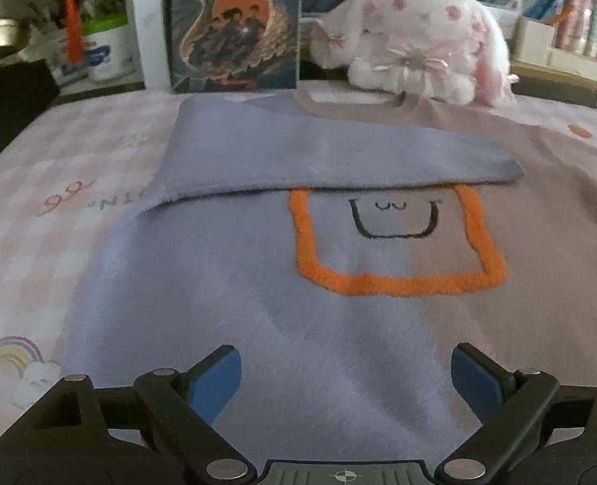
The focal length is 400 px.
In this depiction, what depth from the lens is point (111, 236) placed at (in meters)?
0.264

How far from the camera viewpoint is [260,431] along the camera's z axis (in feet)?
0.541

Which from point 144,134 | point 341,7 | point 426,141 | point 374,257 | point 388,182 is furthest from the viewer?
point 341,7

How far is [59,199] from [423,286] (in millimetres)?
317

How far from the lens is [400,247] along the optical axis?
25.5cm

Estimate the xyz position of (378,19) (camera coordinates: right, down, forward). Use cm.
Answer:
(8.8, -26.7, 42.5)

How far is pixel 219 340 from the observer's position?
0.665ft

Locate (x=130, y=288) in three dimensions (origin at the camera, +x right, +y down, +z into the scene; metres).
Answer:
(-0.105, 0.028, 0.238)

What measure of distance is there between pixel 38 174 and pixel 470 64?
502 millimetres

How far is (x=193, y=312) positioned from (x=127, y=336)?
0.041m

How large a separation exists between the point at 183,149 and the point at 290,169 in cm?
9.8

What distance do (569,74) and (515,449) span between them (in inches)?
26.62

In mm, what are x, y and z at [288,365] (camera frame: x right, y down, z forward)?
(-5, 59, 191)

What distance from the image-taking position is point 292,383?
7.23 inches

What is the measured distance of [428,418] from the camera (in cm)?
16.7

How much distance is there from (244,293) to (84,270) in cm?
12.5

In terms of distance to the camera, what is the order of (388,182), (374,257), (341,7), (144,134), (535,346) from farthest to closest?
(341,7) > (144,134) > (388,182) > (374,257) > (535,346)

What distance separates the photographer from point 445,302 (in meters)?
0.219

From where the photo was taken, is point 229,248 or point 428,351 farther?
point 229,248

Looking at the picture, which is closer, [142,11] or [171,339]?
[171,339]

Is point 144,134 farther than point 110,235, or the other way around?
point 144,134

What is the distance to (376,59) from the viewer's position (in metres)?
0.449

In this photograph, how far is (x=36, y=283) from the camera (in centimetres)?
25.0
